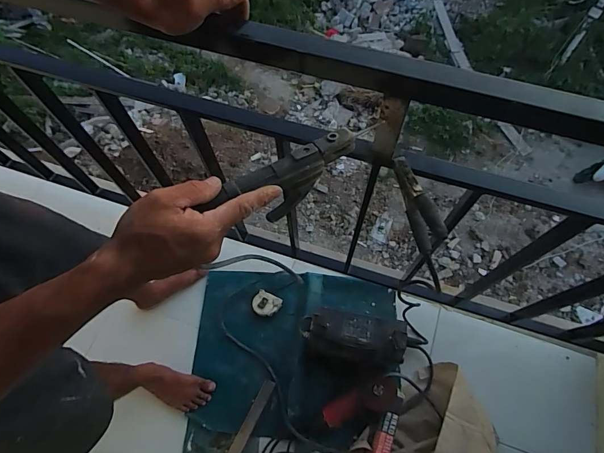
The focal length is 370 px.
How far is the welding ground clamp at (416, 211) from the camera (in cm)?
55.7
